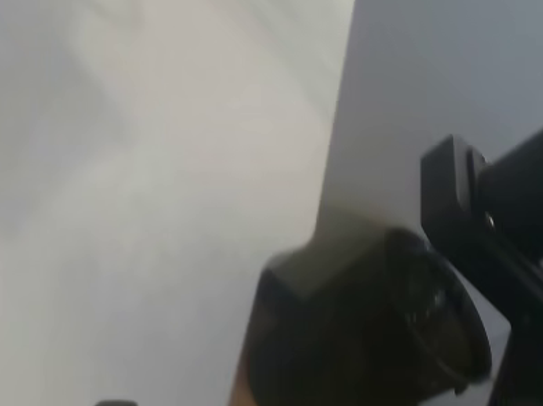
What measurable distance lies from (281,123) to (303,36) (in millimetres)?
88

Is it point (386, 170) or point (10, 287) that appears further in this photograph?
point (386, 170)

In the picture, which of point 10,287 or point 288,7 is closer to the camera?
point 10,287

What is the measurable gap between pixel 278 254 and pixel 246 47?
4.75 inches

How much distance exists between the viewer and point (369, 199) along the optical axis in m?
1.459

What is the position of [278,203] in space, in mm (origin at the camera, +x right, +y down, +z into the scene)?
(3, 0, 365)

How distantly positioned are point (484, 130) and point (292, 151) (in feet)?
3.197

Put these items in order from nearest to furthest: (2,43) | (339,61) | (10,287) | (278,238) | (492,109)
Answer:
(10,287)
(2,43)
(278,238)
(339,61)
(492,109)

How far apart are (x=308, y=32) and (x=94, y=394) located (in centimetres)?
29.1

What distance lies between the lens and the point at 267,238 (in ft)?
1.134

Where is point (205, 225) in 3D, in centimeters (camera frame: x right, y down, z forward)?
(-2.5, 0.9, 32.0)

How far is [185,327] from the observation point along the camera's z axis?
0.284 metres

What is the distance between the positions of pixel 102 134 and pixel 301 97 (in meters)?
0.153

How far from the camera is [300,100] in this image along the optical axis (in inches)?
16.93

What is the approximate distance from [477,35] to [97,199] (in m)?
1.020

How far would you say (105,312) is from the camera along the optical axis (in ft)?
0.858

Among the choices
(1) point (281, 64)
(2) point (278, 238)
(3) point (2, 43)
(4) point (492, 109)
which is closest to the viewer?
(3) point (2, 43)

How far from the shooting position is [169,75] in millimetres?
353

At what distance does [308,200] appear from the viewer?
1.265ft

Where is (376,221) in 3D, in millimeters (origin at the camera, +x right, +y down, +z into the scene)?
(187, 33, 1492)

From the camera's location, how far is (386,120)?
134.1 centimetres

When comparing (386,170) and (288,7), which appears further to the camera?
(386,170)

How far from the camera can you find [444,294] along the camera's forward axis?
4.006 ft
